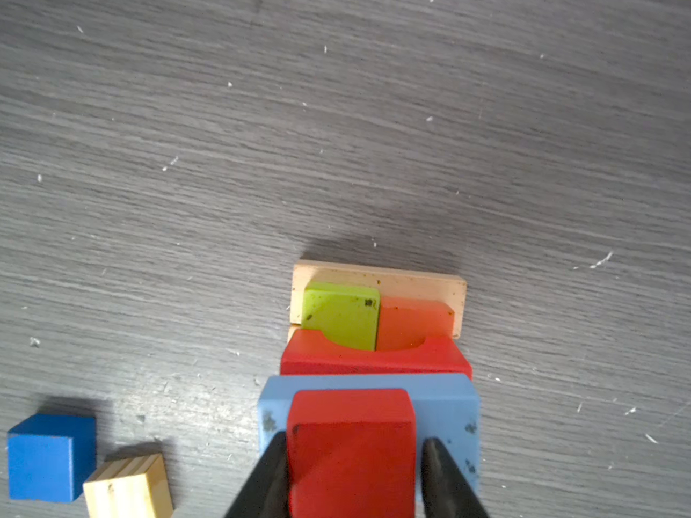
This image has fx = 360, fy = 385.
Starting at the camera, which would the arm touch after the shorter straight move, the dark blue cube at (x=50, y=457) or the red cube at (x=351, y=470)? Answer in JSON.
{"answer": "the red cube"}
From the camera's viewpoint, on which side of the red cube at (x=351, y=470) is the dark blue cube at (x=50, y=457) not located: right or left? Answer in JSON.
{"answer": "right"}
Which of the red arch or the tan cube at (x=128, y=498) does not have the other one to its right, from the camera's view? Answer in JSON.
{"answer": "the red arch"}
As the camera sees it, on which side, right or left, is the red arch free to be touched without a sideways swipe also catching the tan cube at (x=128, y=498)? Answer in JSON.
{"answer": "right"}
Which side of the red cube at (x=351, y=470), right or left in the camera view, faces away from the dark blue cube at (x=50, y=457)? Answer in JSON.
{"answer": "right"}
If this photo were flipped upside down, would the tan cube at (x=128, y=498) appear below the red arch? Answer in JSON.
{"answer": "no"}
